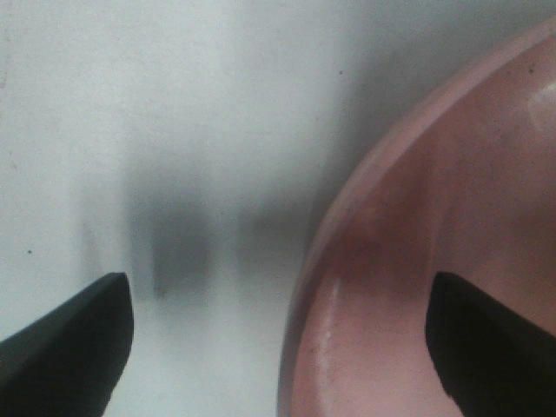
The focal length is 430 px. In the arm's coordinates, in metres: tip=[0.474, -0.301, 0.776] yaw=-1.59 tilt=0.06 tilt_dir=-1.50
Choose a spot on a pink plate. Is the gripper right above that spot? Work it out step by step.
Pink plate: at (347, 227)
Where the gripper would land: (274, 276)
Gap right in the image ≈ 0.020 m
Gap up in the image ≈ 0.019 m
Image right, in the arm's axes = (cos(yaw), sin(yaw)) = (cos(-1.59), sin(-1.59)) = (-0.019, -1.000)
Image up, in the arm's axes = (-sin(yaw), cos(yaw)) = (1.000, -0.019)
Move = gap right * image right + gap up * image up = 0.020 * (-0.019, -1.000) + 0.019 * (1.000, -0.019) = (0.019, -0.020) m
New position = tip + move = (0.474, -0.301) + (0.019, -0.020) = (0.493, -0.321) m
Distance to move = sqrt(0.019^2 + (-0.020)^2) = 0.028 m
Lined up (within 0.02 m)? 0.028 >= 0.02, so no
